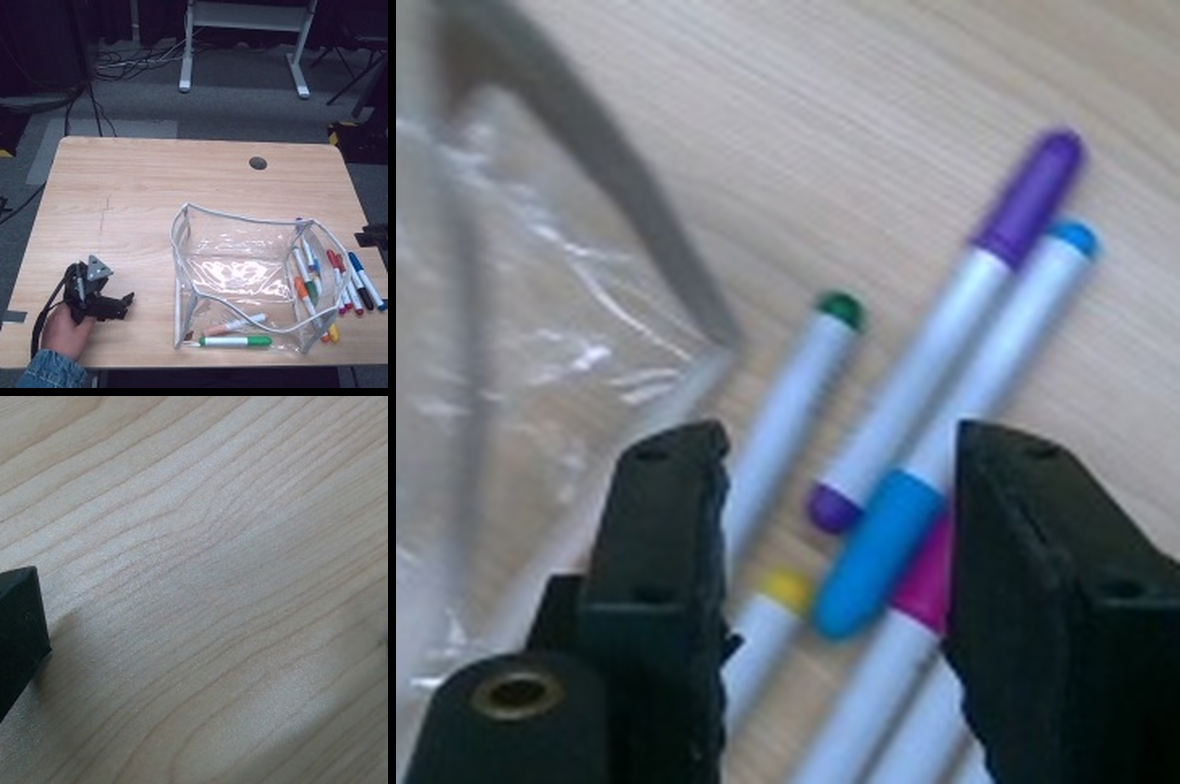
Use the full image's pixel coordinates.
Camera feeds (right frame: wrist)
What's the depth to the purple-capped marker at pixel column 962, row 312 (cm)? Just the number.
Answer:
30
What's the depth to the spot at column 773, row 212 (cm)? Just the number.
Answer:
33
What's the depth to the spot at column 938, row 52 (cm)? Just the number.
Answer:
34
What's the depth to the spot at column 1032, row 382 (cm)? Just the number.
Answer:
31
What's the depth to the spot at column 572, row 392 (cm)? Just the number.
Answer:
31
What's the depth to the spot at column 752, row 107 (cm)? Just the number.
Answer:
34
